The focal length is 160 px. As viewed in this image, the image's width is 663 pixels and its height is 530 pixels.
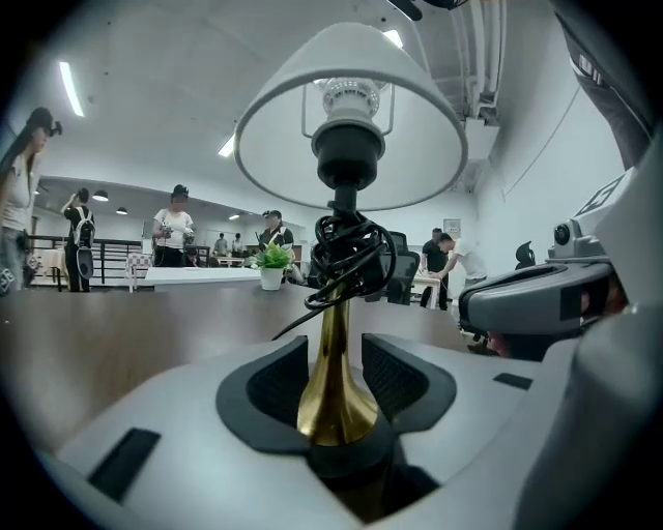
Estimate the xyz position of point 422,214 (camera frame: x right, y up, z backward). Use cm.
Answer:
(243.2, 131.9, -385.2)

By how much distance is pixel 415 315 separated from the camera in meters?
0.447

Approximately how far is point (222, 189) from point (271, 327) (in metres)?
4.367

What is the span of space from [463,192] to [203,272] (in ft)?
17.570

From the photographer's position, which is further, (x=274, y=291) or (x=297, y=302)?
(x=274, y=291)

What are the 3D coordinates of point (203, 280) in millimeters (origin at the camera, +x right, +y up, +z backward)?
(-685, -91, -686)

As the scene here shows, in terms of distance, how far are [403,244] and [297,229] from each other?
501.3 centimetres

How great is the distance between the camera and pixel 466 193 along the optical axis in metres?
3.231

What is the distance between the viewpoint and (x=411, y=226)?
399.6cm

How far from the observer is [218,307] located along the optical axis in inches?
14.66

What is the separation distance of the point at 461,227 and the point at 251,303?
4.760 metres

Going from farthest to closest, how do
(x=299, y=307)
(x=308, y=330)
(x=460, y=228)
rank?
(x=460, y=228) > (x=299, y=307) > (x=308, y=330)

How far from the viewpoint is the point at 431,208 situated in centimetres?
372.7

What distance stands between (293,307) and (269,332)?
175 mm

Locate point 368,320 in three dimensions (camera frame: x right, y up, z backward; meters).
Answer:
(0.095, -0.157, -0.406)

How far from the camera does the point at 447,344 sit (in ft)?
0.849

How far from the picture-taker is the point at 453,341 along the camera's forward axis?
269 millimetres

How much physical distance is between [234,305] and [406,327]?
18.91 inches

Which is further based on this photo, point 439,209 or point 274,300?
point 439,209

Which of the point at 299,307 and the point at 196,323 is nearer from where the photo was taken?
the point at 196,323

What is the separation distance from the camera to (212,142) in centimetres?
237.4

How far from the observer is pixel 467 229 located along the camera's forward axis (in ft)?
10.781

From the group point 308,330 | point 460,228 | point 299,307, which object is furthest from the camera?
point 460,228
